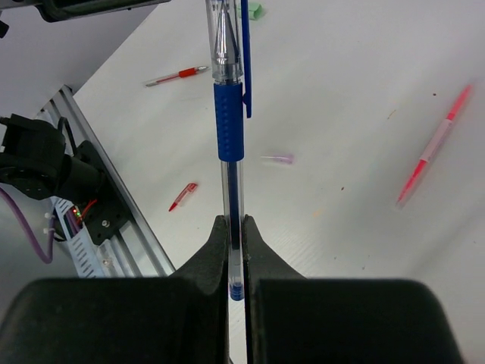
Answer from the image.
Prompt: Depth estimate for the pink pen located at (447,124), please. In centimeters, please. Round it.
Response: About 29 cm

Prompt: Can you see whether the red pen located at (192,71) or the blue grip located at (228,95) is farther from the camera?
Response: The red pen

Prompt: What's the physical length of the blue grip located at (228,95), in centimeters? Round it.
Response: About 3 cm

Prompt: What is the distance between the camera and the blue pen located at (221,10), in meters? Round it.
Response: About 0.09 m

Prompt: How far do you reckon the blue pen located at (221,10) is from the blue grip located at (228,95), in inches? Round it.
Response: About 1 in

